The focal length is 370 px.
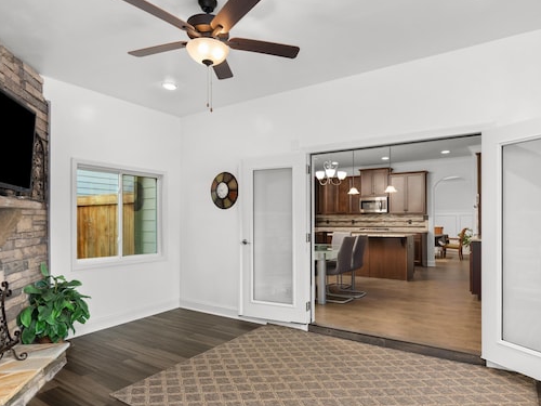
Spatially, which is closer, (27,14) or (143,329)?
(27,14)

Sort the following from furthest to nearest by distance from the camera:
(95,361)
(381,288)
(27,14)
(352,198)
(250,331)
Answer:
(352,198)
(381,288)
(250,331)
(95,361)
(27,14)

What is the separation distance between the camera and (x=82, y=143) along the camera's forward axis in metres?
4.21

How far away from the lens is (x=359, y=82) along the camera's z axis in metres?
3.87

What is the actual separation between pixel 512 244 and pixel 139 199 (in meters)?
4.29

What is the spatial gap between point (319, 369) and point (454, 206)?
965 cm

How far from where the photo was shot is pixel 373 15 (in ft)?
9.07

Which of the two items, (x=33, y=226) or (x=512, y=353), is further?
(x=33, y=226)

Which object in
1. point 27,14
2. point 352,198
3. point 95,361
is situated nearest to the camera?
point 27,14

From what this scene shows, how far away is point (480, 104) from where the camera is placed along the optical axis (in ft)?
10.5

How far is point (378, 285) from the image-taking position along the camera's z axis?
6448 mm

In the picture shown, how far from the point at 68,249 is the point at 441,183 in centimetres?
1038

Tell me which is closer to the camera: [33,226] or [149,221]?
[33,226]

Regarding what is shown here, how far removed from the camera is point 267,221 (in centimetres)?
448

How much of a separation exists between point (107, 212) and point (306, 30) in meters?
3.21

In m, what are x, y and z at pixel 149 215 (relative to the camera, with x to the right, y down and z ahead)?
(-1.65, 0.18, 5.16)

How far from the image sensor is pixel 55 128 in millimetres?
3976

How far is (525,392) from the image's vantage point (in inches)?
102

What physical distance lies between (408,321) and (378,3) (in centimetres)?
327

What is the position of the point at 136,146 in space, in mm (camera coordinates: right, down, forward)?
(-1698, -714, 4803)

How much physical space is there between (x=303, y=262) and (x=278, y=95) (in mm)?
1982

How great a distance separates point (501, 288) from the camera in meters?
2.94

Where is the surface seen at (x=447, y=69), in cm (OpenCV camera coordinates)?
(162, -121, 336)
